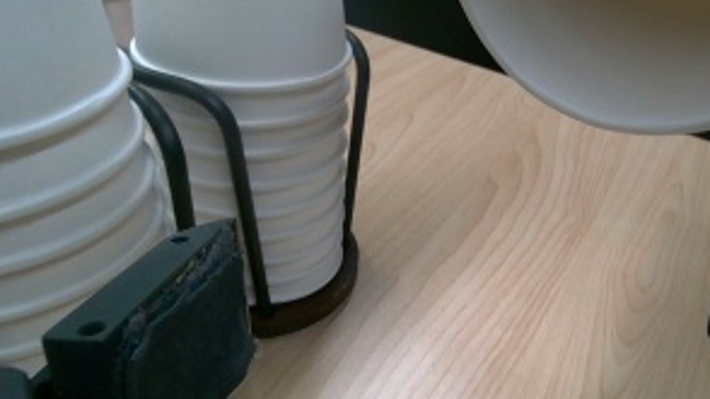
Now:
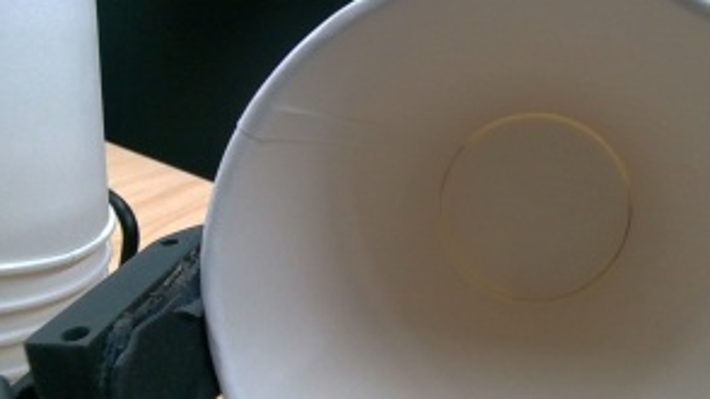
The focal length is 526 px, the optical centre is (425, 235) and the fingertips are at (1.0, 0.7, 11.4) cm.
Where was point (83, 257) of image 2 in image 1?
[327, 82]
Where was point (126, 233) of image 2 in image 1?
[359, 68]
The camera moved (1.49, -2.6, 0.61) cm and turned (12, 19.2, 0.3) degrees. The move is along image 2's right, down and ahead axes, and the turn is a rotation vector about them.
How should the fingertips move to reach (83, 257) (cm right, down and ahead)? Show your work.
Same point in image 1: (327, 82)
Lens distortion: small
With the camera's turn undone = (327, 82) rotated by (-12, -19.2, -0.3) degrees = (132, 186)
Shift in y = 186 - 257 = -71 px
Pixels from centre = 186 - 235 = -49 px
Depth = (focal length * move down - pixels from centre * move ahead) / shift = (526 * (-2.6) - (-49) * 0.61) / (-71) = (-1367.6 - (-29.89)) / (-71) = -1337.71 / (-71) = 18.8 cm
Right of the camera = (x - centre x) * depth / focal length = (83 - 425) * 18.8 / 526 = -12.2 cm
Down from the camera = (y - centre y) * depth / focal length = (257 - 235) * 18.8 / 526 = 0.8 cm
Offset = (right, down, depth) - fingertips = (-12.2, 0.8, 18.8) - (1.0, 0.7, 11.4) = (-13.2, 0.1, 7.4) cm
Between the fingers? no
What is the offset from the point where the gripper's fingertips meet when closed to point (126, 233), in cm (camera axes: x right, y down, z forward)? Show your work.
Same point in image 1: (359, 68)
Lens distortion: small
With the camera's turn undone = (359, 68) rotated by (-12, -19.2, -0.3) degrees = (171, 174)
Shift in y = 174 - 233 = -59 px
Pixels from centre = 174 - 235 = -61 px
Depth = (focal length * move down - pixels from centre * move ahead) / shift = (526 * (-2.6) - (-61) * 0.61) / (-59) = (-1367.6 - (-37.21)) / (-59) = -1330.39 / (-59) = 22.5 cm
Right of the camera = (x - centre x) * depth / focal length = (126 - 425) * 22.5 / 526 = -12.8 cm
Down from the camera = (y - centre y) * depth / focal length = (233 - 235) * 22.5 / 526 = -0.1 cm
Offset = (right, down, depth) - fingertips = (-12.8, -0.1, 22.5) - (1.0, 0.7, 11.4) = (-13.8, -0.8, 11.1) cm
Between the fingers? no
